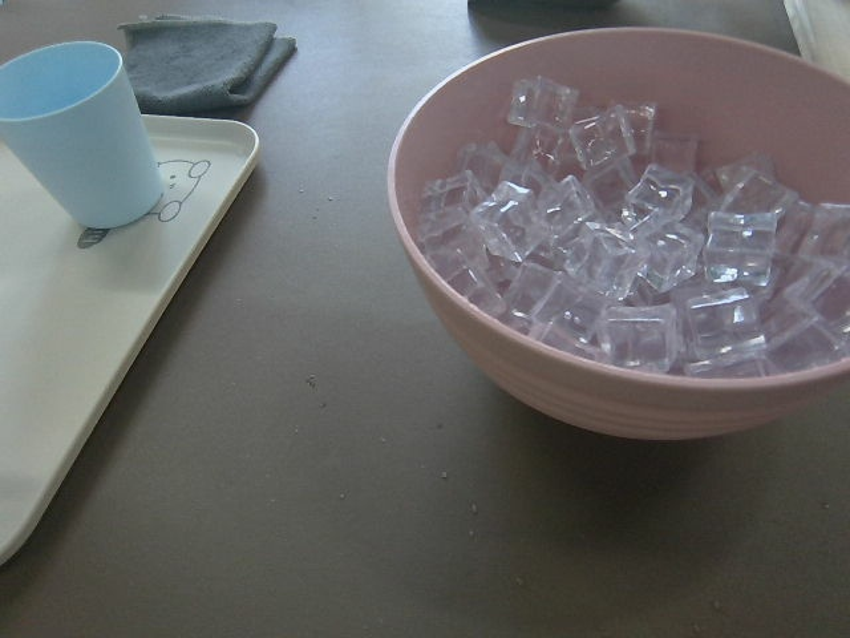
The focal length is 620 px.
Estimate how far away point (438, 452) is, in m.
0.268
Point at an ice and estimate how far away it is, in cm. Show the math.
Location: (639, 338)
Endpoints: (599, 339), (678, 337)
Span in the image = √((678 − 599)² + (339 − 337)²) = 79 px
Real span ≈ 2.7 cm
Distance = focal length × real span ÷ span in the image = 620 × 2.7 ÷ 79 = 21.2 cm
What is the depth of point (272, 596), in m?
0.235
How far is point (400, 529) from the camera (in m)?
0.248
